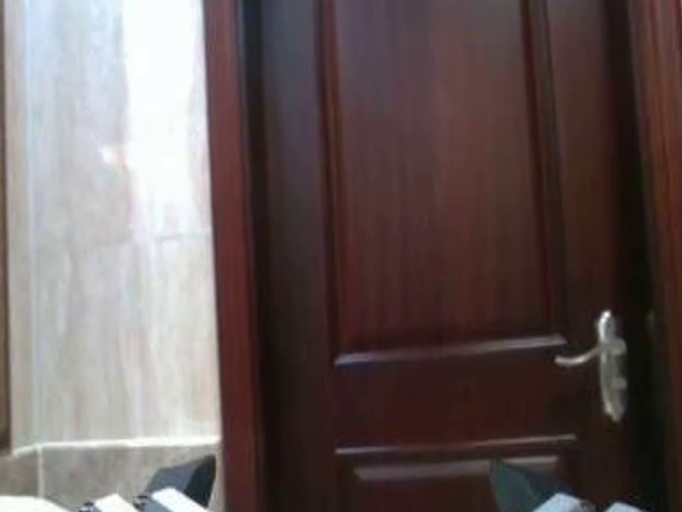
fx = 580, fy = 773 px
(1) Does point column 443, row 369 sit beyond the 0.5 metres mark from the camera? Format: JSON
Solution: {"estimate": true}
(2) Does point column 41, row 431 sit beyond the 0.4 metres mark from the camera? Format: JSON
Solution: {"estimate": true}
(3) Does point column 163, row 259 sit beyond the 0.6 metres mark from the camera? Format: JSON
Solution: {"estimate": true}
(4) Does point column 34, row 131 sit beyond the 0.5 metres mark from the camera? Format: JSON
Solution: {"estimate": true}
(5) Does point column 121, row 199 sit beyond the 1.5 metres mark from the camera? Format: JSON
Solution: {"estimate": false}
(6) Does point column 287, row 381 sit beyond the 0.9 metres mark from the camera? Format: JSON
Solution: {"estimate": true}
